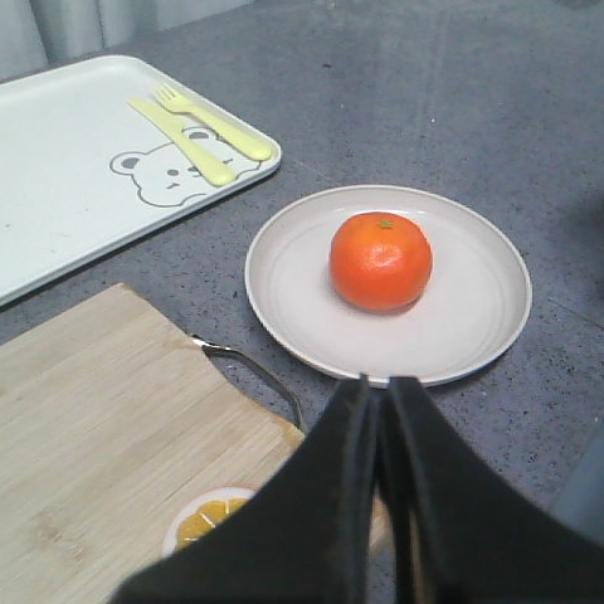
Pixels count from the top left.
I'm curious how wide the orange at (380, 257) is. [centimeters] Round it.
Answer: 7 cm
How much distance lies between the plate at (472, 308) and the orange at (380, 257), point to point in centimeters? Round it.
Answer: 9 cm
